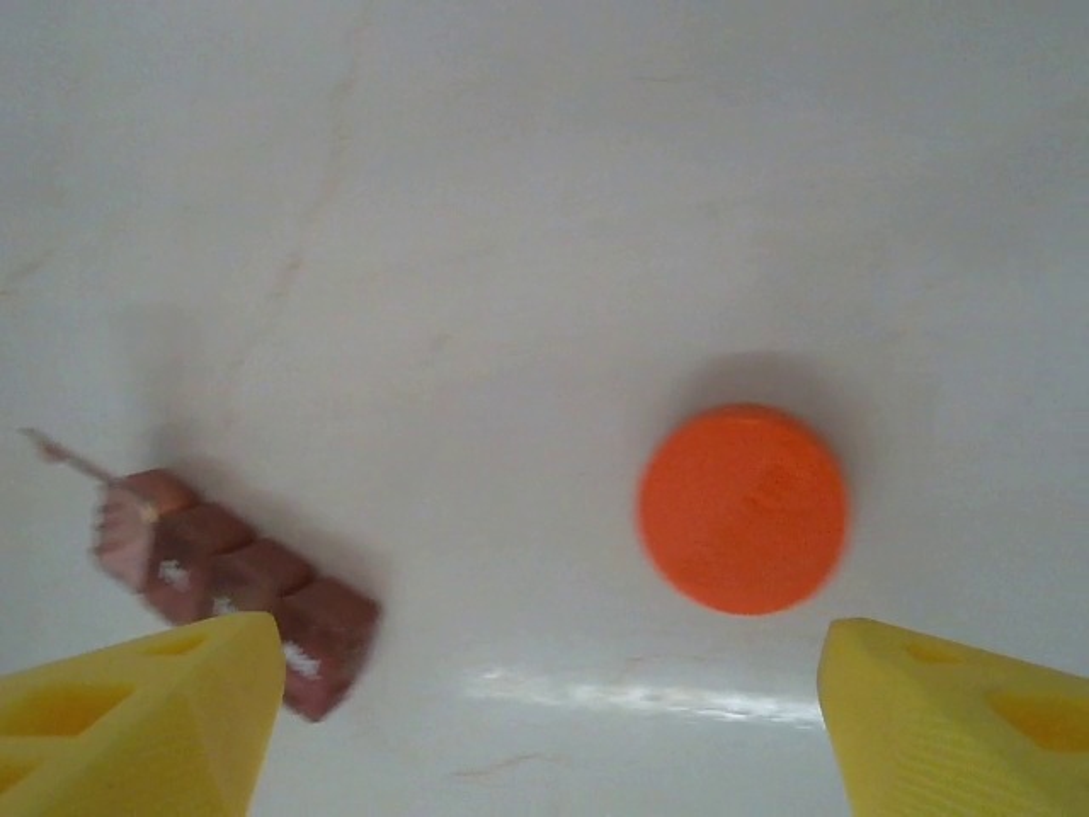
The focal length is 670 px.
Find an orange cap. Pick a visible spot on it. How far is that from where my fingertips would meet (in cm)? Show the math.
Where the fingertips would meet: at (550, 647), depth ≈ 9.4 cm
Orange cap: at (742, 508), depth ≈ 15.9 cm
Ahead = object depth − fingertip depth = 15.9 − 9.4 = 6.5 cm
Right of the fingertips ≈ 4.7 cm
Down from the fingertips ≈ -1.0 cm
Distance = √(ahead² + right² + down²) = √(6.5² + 4.7² + (-1.0)²) = 8.1 cm
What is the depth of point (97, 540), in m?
0.250
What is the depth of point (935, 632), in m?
0.164
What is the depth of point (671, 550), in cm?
16.7
